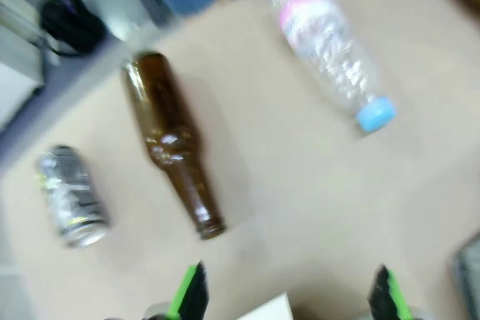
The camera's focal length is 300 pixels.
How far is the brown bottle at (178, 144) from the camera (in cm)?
24.5
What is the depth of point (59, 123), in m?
0.287
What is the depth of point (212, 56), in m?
0.277
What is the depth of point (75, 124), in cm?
28.2
